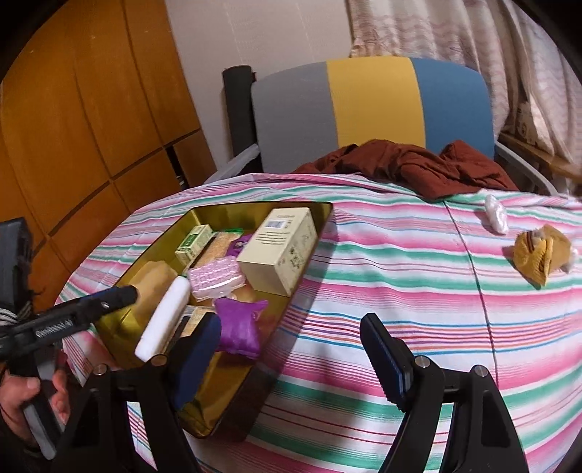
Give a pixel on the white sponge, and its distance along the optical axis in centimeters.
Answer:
(164, 320), 18.0 centimeters

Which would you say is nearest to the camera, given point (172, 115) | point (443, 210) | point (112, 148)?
point (443, 210)

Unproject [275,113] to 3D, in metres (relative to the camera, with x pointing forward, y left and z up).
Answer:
(0.855, 0.064, 0.631)

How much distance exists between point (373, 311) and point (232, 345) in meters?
0.135

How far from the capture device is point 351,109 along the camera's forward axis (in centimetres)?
74.2

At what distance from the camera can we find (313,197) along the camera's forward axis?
0.394 metres

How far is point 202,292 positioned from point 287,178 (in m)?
0.330

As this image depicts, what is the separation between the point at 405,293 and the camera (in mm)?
204

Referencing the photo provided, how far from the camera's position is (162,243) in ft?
1.099

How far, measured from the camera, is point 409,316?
0.601ft

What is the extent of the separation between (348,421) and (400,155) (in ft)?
1.296

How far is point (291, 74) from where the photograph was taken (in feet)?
2.457

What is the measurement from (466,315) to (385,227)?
0.165 m

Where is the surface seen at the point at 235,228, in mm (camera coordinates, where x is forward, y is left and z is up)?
(351, 87, 41)

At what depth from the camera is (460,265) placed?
208mm

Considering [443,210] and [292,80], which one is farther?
[292,80]

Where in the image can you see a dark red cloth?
(404, 167)

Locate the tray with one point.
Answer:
(317, 233)

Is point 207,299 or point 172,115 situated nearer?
point 207,299

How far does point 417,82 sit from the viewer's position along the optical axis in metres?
0.582
